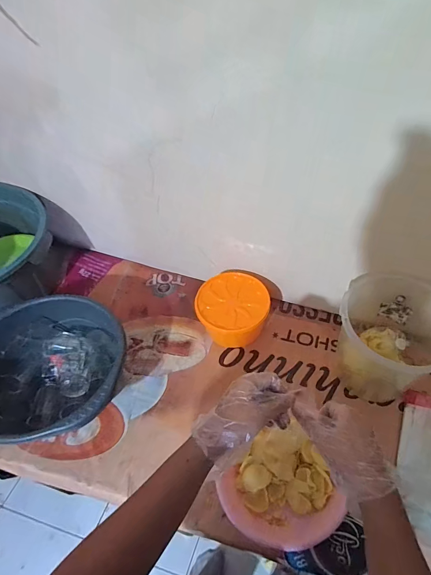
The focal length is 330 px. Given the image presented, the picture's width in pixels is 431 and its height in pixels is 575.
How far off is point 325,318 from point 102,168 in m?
0.721

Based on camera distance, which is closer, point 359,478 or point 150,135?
point 359,478

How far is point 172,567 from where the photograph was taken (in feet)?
3.761

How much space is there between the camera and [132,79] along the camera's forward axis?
69.0 centimetres

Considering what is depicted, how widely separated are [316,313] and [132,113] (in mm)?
672

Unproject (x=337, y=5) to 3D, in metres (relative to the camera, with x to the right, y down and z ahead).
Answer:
(0.180, -0.399, 0.497)

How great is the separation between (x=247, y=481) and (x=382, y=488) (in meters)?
0.388

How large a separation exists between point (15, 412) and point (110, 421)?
19.9 cm

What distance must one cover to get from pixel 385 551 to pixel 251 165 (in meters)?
0.679

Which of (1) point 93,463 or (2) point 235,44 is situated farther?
(1) point 93,463

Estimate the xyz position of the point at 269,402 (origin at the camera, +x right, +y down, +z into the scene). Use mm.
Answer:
(79, 166, 448)

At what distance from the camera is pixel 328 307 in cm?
94.8

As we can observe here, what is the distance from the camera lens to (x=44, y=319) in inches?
35.69

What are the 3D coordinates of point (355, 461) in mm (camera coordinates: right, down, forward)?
(174, 217, 370)

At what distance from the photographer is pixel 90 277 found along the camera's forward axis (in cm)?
115.0

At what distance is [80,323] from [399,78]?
891 millimetres

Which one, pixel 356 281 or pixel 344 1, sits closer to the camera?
pixel 344 1

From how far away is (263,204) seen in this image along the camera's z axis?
756mm

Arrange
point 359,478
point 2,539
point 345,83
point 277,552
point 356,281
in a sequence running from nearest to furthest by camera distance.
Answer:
point 359,478 → point 345,83 → point 277,552 → point 356,281 → point 2,539

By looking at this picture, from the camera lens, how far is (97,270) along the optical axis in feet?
3.830

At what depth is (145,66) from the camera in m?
0.660

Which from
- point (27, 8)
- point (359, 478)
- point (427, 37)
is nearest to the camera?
point (359, 478)

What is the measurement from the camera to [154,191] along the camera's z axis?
886mm
